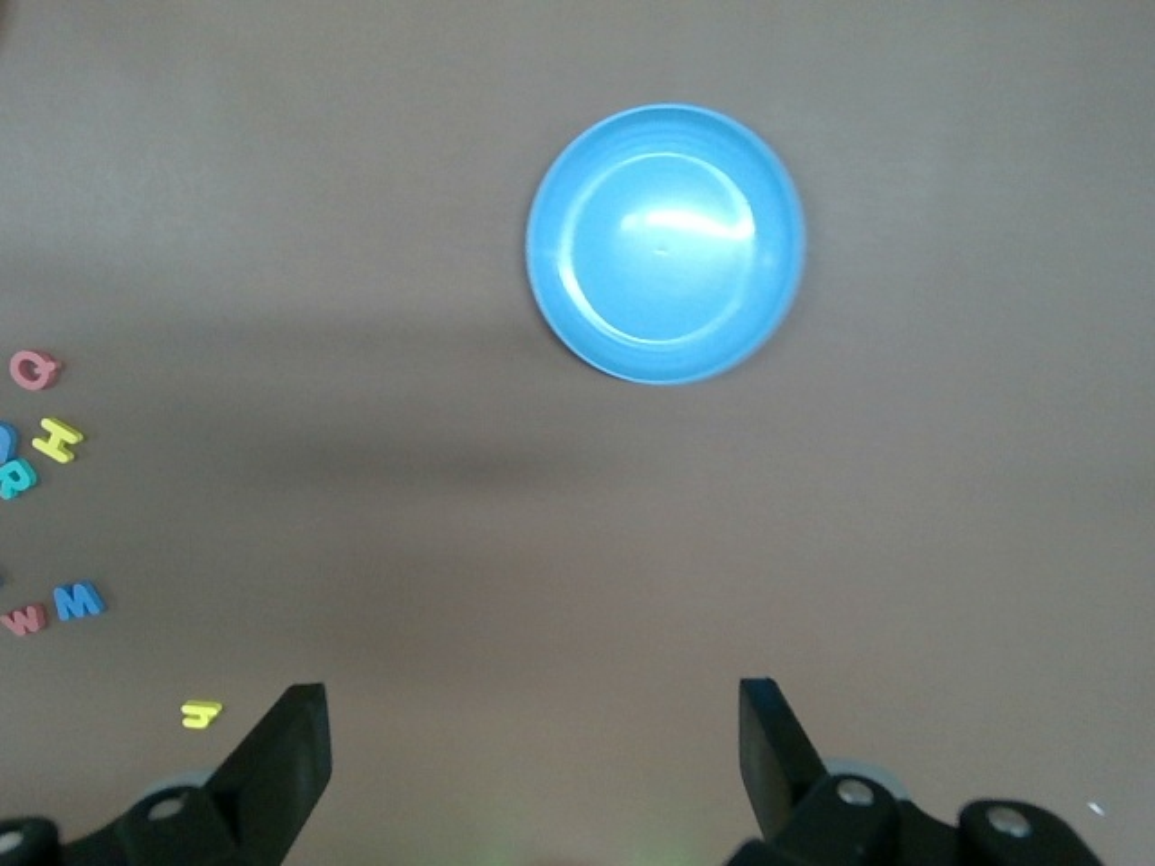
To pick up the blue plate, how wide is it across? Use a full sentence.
The span of the blue plate from edge to edge is 19.9 cm.
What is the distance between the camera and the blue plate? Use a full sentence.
The blue plate lies at roughly 51.9 cm from the camera.
